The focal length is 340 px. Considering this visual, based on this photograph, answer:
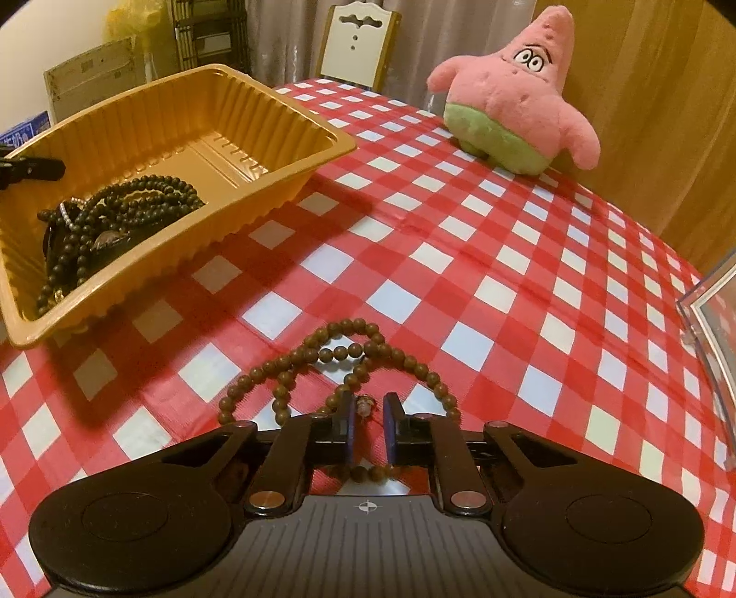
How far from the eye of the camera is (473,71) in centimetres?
31.8

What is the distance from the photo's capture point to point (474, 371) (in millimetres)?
192

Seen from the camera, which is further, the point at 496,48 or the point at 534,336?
the point at 496,48

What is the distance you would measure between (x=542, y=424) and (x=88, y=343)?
28.1 centimetres

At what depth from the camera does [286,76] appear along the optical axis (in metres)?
1.496

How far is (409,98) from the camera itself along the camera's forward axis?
4.113 feet

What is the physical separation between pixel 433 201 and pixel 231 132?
21.1 cm

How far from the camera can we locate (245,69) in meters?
1.637

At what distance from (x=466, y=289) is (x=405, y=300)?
0.048 metres

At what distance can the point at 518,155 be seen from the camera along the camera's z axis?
34.0 cm

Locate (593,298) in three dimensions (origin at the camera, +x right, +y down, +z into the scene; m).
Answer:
(0.193, -0.017, 0.250)

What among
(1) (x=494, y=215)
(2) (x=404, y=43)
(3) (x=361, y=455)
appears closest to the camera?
(3) (x=361, y=455)

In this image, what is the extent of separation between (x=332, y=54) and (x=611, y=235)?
1.449 m

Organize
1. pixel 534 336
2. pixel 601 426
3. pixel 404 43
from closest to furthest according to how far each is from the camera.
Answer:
pixel 601 426, pixel 534 336, pixel 404 43

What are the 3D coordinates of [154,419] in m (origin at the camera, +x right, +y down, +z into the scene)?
(-0.111, 0.052, 0.148)

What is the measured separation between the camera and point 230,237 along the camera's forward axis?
239mm

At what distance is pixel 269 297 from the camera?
8.21 inches

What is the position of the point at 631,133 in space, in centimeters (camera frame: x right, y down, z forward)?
(35.5, -24.9, 30.9)

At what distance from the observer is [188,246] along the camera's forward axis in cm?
19.1

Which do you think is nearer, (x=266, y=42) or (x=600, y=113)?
(x=600, y=113)

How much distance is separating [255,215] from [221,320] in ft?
0.281

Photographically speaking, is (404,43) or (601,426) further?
(404,43)

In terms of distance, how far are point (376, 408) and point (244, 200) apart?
138mm
